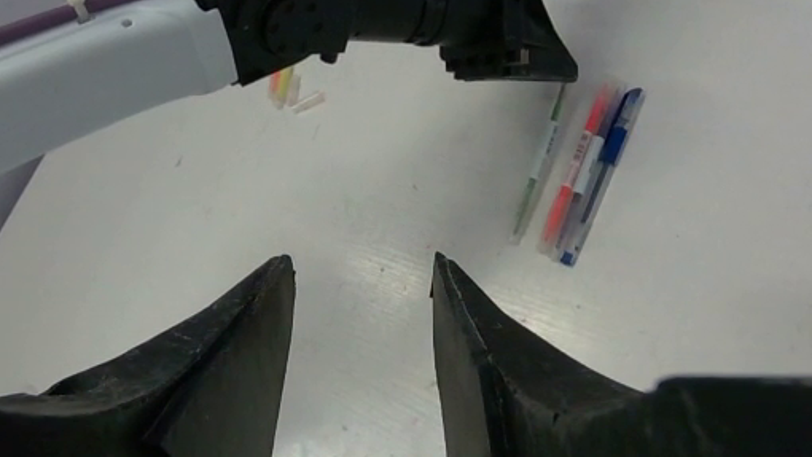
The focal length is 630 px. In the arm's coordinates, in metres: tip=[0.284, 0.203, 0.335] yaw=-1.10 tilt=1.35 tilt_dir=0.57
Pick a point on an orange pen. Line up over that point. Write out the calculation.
Orange pen: pixel (558, 214)
Spot straight below the gripper: (579, 420)
Error right in the image: about 0.004 m
Error up in the image: about 0.148 m
Image right, in the arm's axes = (cos(yaw), sin(yaw)) = (cos(-1.10), sin(-1.10)) = (0.454, -0.891)
Image up, in the arm's axes = (-sin(yaw), cos(yaw)) = (0.891, 0.454)
Move = error right * image right + error up * image up = 0.004 * (0.454, -0.891) + 0.148 * (0.891, 0.454) = (0.134, 0.064) m
Target = tip + move = (0.284, 0.203) + (0.134, 0.064) = (0.418, 0.267) m
Length of the move = sqrt(0.134^2 + 0.064^2) = 0.148 m
Already lined up (within 0.02 m)? 0.148 >= 0.02, so no
